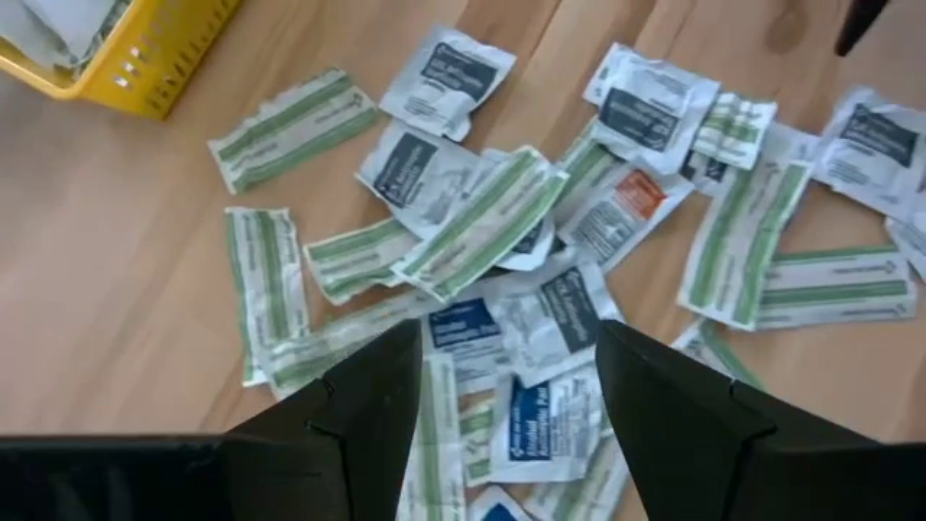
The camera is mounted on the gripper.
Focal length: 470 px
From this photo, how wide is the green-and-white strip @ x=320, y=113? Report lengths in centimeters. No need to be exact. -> 4 cm
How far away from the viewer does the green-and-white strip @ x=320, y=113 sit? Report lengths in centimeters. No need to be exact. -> 24 cm
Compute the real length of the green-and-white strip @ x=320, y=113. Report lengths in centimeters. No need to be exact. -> 8 cm
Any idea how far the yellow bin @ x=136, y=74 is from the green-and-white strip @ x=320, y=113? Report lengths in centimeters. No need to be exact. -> 8 cm
